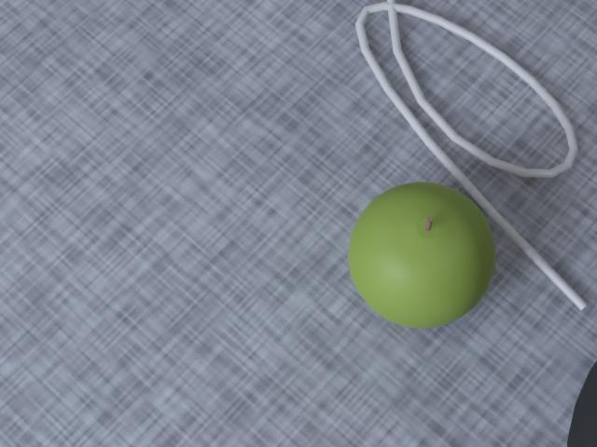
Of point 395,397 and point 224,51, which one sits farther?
point 224,51

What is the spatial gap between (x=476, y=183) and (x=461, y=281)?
3.48 inches

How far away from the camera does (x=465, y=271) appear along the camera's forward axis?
48.8cm

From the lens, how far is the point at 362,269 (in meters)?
0.499

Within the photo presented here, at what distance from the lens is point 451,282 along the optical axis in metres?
0.487

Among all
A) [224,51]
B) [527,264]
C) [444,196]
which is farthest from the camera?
[224,51]

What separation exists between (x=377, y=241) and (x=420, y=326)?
0.044 m

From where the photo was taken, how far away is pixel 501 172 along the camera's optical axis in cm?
56.5

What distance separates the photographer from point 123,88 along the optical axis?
1.924 feet

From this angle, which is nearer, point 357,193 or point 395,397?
point 395,397

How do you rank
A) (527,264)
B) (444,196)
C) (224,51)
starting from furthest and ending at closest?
(224,51)
(527,264)
(444,196)

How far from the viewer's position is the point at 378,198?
50.9cm

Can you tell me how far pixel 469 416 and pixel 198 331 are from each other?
13.0cm

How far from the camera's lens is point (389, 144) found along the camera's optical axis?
22.51 inches

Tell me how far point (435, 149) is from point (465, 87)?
4.2 centimetres

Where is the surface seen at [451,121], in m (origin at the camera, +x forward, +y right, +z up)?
(0.577, 0.076, 0.051)

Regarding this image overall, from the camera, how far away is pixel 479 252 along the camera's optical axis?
493mm

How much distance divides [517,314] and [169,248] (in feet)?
0.549

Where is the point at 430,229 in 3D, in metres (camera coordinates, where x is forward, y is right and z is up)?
(0.488, 0.056, -0.003)

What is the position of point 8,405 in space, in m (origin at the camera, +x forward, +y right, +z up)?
(0.522, -0.131, -0.083)

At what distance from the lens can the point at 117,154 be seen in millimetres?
572

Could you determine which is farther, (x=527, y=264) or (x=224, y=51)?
(x=224, y=51)

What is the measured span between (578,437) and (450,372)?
68mm
